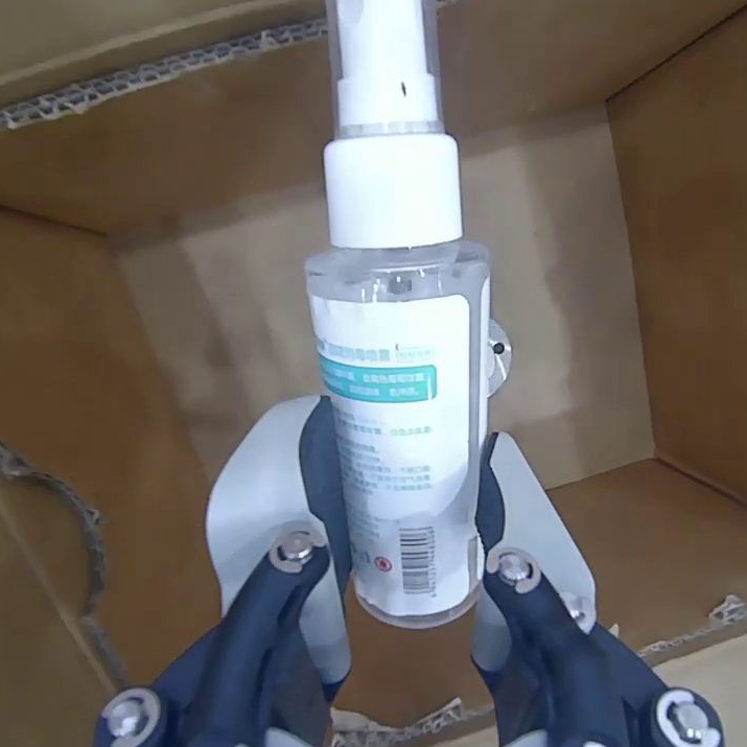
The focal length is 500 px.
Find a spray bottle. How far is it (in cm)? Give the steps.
Pixel: (398, 295)
Opposite edges: (307, 289), (489, 287)
Size in the image = sqrt((489 - 307)^2 + (289 - 287)^2) = 182 px
Real size ≈ 3.7 cm
Depth = focal length * real size / size in the image = 500 * 3.7 / 182 = 10.2 cm
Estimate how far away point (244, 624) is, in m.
0.078
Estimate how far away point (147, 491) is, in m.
0.230
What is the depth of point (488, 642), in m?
0.093
